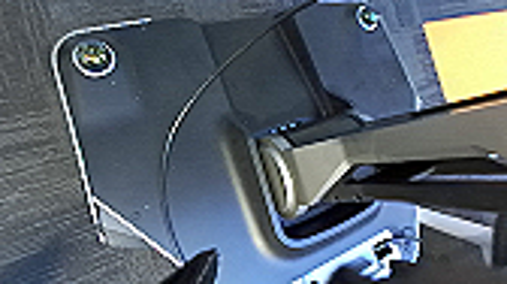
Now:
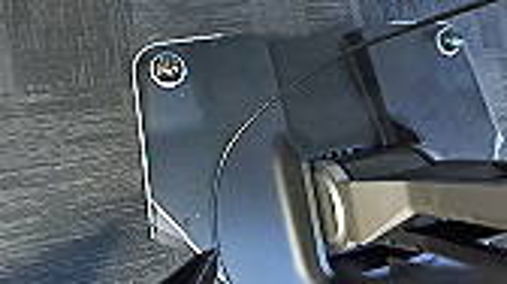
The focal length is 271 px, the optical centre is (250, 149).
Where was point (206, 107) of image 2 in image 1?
[142, 94]
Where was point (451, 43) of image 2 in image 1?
[370, 19]
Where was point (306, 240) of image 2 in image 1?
[260, 214]
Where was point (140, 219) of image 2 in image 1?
[87, 228]
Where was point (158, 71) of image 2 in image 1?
[83, 60]
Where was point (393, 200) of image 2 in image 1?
[332, 157]
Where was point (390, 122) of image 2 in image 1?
[326, 94]
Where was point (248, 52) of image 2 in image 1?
[181, 36]
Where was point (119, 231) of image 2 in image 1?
[64, 245]
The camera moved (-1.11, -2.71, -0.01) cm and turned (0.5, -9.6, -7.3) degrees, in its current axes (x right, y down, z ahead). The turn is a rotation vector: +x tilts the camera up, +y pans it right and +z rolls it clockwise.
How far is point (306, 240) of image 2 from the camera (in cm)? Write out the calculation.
Match in image 1: (260, 214)
Lens distortion: small
With the camera's turn undone = (260, 214) rotated by (-0.5, 9.6, 7.3) degrees = (297, 221)
Disparity in y = 221 − 240 = -19 px
Pixels from centre = 221 − 149 = 72 px
Depth = (focal length × move down − pixels from centre × move ahead) / disparity = (271 × (-2.71) − 72 × (-0.01)) / (-19) = (-734.41 − (-0.72)) / (-19) = -733.69 / (-19) = 38.6 cm
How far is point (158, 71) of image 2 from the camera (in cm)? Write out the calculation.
Match in image 1: (83, 60)
Lens distortion: small
With the camera's turn undone = (83, 60) rotated by (-0.5, 9.6, 7.3) degrees = (152, 53)
Disparity in y = 53 − 71 = -18 px
Pixels from centre = 53 − 149 = -96 px
Depth = (focal length × move down − pixels from centre × move ahead) / disparity = (271 × (-2.71) − (-96) × (-0.01)) / (-18) = (-734.41 − 0.96) / (-18) = -735.37 / (-18) = 40.9 cm
